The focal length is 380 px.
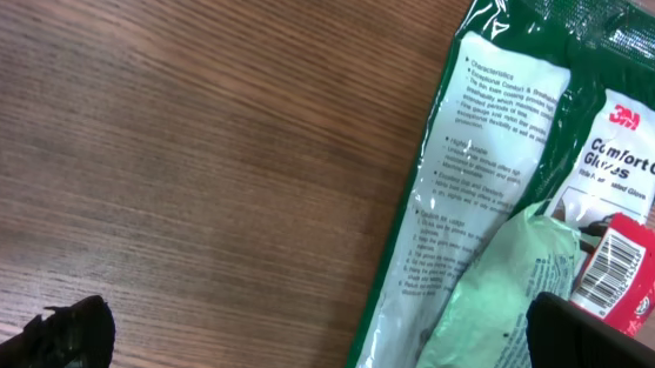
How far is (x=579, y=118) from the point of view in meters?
0.168

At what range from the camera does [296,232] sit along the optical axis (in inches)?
6.78

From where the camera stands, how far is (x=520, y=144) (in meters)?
0.165

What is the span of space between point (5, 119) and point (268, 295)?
12.6 centimetres

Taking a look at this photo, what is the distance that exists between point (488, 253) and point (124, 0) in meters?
0.178

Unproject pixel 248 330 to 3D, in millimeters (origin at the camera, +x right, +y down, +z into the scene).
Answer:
(-37, 69, 178)

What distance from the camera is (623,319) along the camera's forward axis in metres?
0.145

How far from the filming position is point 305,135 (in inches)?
6.46

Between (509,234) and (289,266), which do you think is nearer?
(509,234)

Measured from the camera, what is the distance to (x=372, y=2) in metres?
0.158

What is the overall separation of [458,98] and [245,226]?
0.107 metres

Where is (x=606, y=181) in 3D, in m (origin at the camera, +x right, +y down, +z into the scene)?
(0.132, -0.001, 0.178)

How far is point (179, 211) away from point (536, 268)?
0.144 m

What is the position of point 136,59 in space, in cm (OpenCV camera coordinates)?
(-7.4, -4.8, 14.7)

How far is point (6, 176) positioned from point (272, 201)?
104 mm

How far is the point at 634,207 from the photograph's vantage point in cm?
18.4

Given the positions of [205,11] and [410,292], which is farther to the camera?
[410,292]

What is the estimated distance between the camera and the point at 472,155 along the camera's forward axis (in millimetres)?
163

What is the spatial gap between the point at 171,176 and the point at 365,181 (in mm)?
83

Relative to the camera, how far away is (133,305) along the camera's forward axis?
6.57 inches
